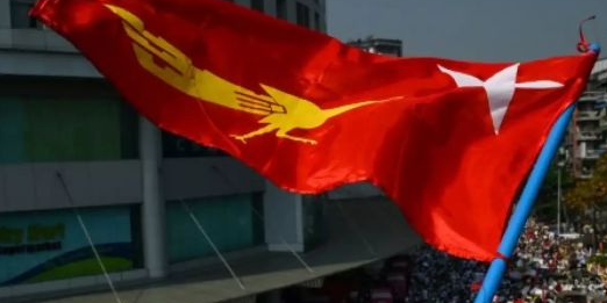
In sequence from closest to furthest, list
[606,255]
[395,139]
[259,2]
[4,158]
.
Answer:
[395,139] < [4,158] < [259,2] < [606,255]

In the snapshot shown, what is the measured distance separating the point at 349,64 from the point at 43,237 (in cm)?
1999

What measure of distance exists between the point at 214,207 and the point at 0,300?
889 cm

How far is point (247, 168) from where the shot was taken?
105 feet

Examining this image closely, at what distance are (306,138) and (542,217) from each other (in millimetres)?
72758

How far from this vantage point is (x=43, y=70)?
79.1 feet

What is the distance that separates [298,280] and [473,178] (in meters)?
20.7

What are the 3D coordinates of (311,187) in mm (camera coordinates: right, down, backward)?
(66, 310, -6738)

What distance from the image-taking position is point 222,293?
24991 millimetres

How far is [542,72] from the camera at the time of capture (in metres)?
7.05

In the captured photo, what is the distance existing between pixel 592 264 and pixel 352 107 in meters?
39.9

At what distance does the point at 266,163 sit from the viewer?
701 cm

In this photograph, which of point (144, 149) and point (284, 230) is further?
point (284, 230)

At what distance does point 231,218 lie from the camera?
102ft

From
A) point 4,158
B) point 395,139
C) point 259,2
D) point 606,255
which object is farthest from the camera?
point 606,255

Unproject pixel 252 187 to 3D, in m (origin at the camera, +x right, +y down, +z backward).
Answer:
(-2.06, 1.48, -32.14)

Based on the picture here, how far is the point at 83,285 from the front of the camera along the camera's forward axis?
25739 millimetres

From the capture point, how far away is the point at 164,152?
28243 millimetres

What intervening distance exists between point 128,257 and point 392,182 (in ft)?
70.9

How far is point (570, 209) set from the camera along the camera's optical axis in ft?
216

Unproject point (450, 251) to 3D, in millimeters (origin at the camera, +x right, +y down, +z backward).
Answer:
(1159, 787, -6118)

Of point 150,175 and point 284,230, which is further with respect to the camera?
point 284,230

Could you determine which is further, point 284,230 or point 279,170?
point 284,230
